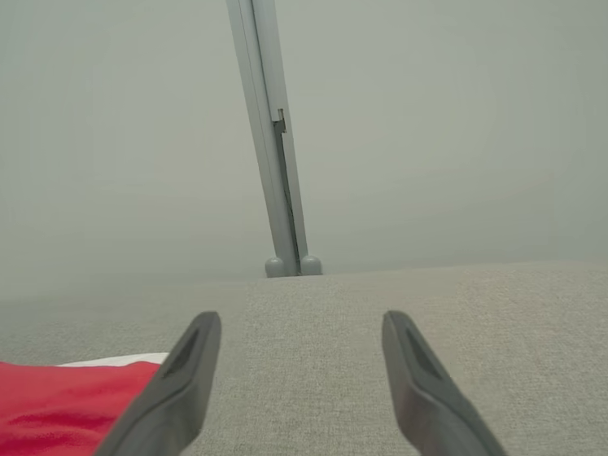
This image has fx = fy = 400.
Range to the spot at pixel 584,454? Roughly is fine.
0.20m.
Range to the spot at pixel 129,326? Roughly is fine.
0.38m.
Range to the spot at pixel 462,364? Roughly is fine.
0.28m.
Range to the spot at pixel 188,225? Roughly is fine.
0.78m.
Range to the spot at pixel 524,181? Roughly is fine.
0.67m.
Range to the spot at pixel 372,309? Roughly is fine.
0.36m.
